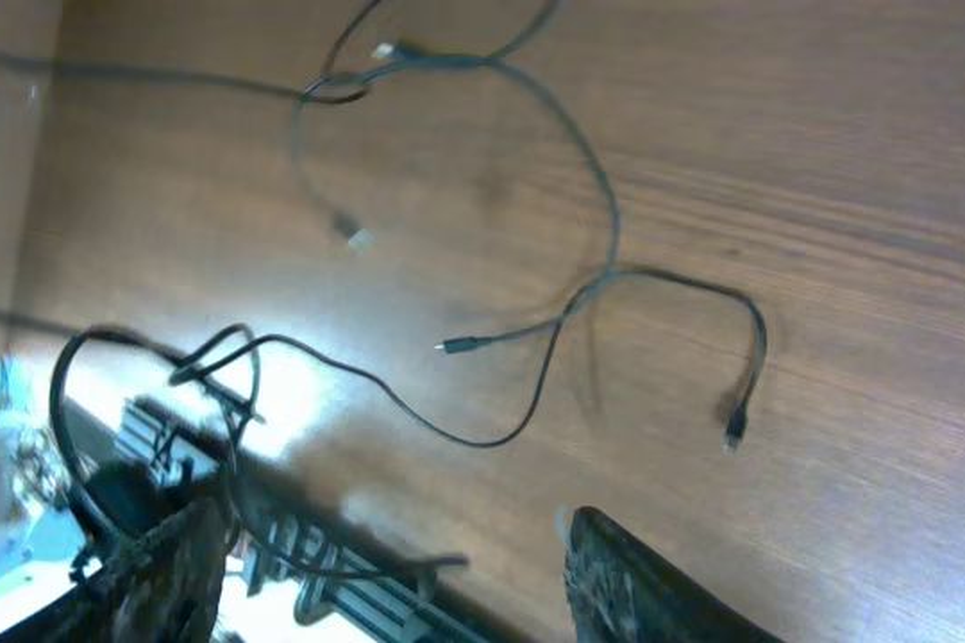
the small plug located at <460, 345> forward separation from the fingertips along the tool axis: 34 cm.
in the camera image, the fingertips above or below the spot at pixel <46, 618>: Above.
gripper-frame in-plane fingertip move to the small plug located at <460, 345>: Right: 5 cm / down: 14 cm.
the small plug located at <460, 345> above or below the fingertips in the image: Above.
